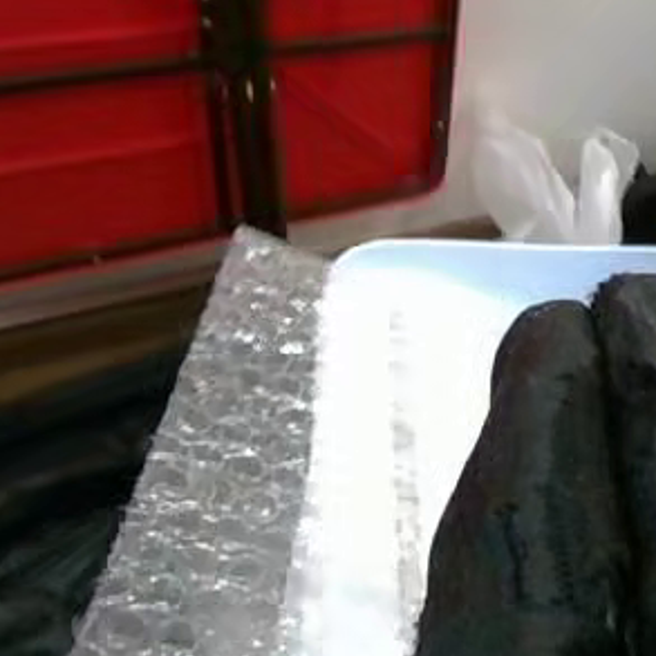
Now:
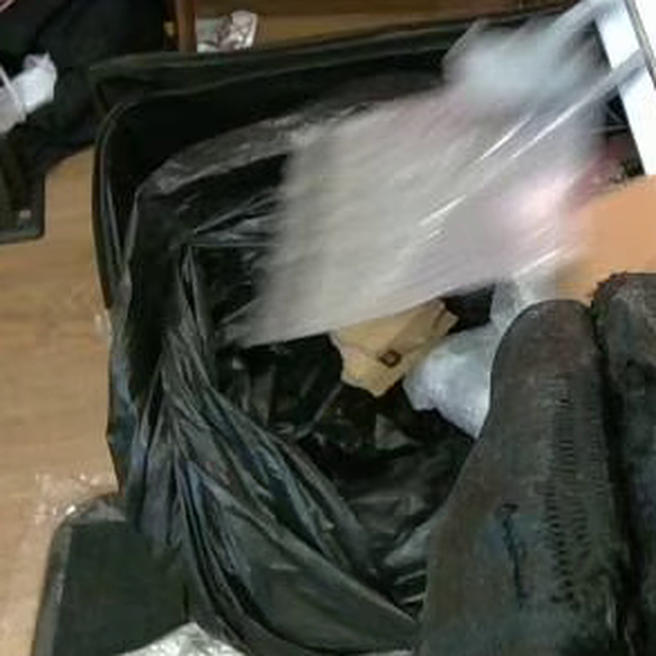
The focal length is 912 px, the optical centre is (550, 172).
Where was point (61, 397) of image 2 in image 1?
out of view
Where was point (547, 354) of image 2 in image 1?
on the gripper
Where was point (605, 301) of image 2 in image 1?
on the gripper
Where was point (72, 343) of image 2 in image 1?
out of view
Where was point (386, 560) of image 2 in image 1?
out of view
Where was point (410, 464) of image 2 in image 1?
out of view
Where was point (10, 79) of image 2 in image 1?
out of view
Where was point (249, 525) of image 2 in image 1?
out of view
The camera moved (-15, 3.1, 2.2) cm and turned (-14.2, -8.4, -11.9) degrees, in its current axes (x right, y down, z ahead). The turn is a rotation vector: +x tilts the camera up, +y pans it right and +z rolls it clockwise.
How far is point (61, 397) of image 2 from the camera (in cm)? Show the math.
Match in image 1: out of view, so can't triangulate
Depth ≈ 80.8 cm
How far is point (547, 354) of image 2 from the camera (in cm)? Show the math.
Match in image 1: it moves with the camera, so can't triangulate
Depth ≈ 8.4 cm
